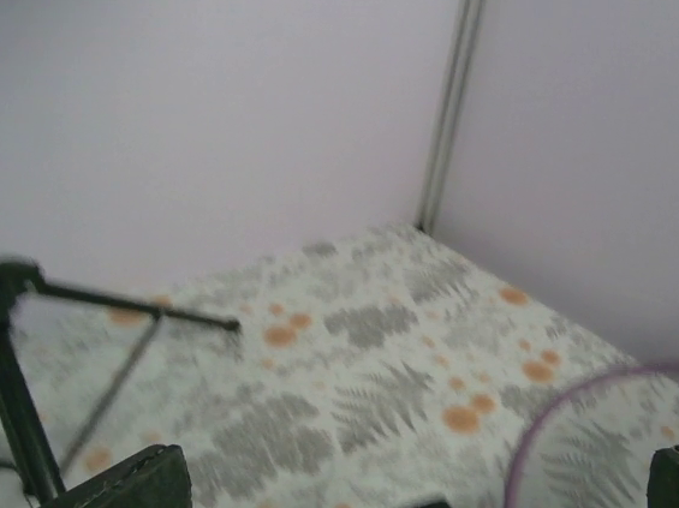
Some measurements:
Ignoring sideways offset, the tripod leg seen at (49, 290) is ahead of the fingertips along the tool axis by 24 cm.
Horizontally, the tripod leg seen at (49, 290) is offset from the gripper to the left.
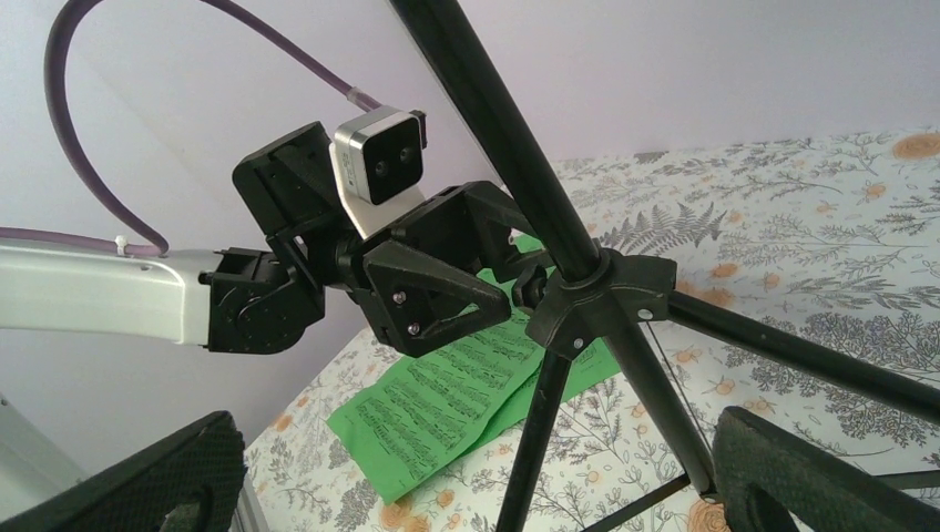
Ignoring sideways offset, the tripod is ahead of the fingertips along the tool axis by 11 cm.
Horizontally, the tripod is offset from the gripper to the right.
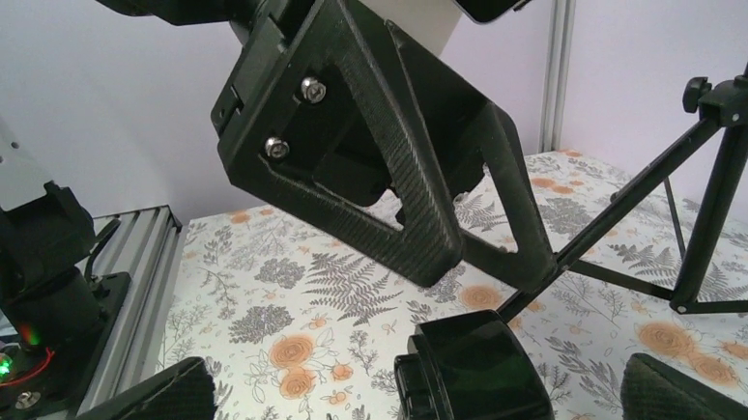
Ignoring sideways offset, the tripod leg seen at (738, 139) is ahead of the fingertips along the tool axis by 22 cm.
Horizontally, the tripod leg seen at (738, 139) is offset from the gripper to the right.
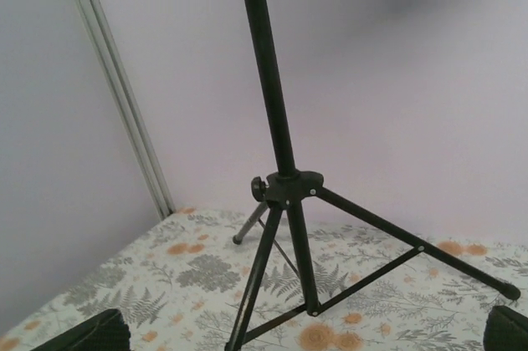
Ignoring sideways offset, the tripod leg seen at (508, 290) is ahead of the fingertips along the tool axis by 30 cm.
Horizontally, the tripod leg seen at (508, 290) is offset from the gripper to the right.
